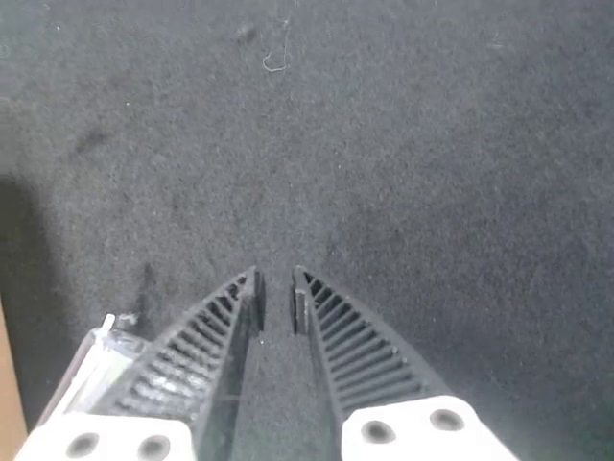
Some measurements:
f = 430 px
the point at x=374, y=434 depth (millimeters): 77
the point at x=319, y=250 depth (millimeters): 174
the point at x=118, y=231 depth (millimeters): 194
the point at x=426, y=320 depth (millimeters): 160
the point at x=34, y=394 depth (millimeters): 183
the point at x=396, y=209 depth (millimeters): 172
